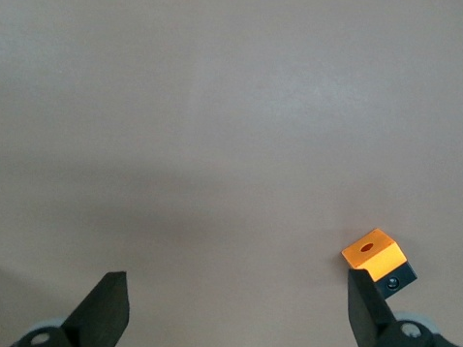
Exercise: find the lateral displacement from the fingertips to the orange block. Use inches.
6.9 to the right

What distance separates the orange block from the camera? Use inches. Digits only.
21.2

